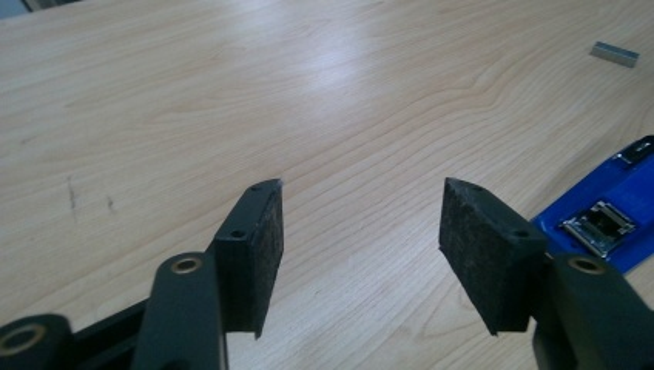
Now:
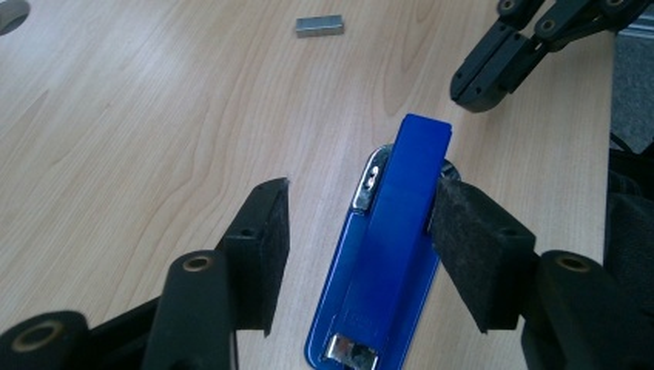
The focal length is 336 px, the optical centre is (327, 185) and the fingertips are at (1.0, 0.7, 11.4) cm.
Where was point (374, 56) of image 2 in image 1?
out of view
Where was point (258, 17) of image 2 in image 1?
[559, 30]
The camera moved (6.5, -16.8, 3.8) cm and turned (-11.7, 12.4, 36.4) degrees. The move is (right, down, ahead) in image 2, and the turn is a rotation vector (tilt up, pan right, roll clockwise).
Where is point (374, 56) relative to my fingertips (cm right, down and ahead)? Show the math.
In image 1: out of view, so can't triangulate
Depth ≈ 24.8 cm
Right of the camera = (x - centre x) × depth / focal length = (374 - 327) × 24.8 / 336 = 3.5 cm
Down from the camera = (y - centre y) × depth / focal length = (56 - 185) × 24.8 / 336 = -9.5 cm
Offset = (right, down, depth) - fingertips = (3.5, -9.5, 24.8) - (1.0, 0.7, 11.4) = (2.5, -10.2, 13.4) cm
Between the fingers? no
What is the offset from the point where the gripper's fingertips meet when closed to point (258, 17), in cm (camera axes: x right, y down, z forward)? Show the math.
In image 1: (559, 30)
Lens distortion: small
Without the rotation = (559, 30) rotated by (11.7, -12.4, -36.4) degrees = (334, -139)
Disparity in y = -139 - 17 = -156 px
Pixels from centre = -139 - 185 = -324 px
Depth = (focal length × move down - pixels from centre × move ahead) / disparity = (336 × (-16.8) - (-324) × 3.8) / (-156) = (-5644.8 - (-1231.2)) / (-156) = -4413.6 / (-156) = 28.3 cm
Right of the camera = (x - centre x) × depth / focal length = (258 - 327) × 28.3 / 336 = -5.8 cm
Down from the camera = (y - centre y) × depth / focal length = (17 - 185) × 28.3 / 336 = -14.2 cm
Offset = (right, down, depth) - fingertips = (-5.8, -14.2, 28.3) - (1.0, 0.7, 11.4) = (-6.8, -14.9, 16.9) cm
Between the fingers? no
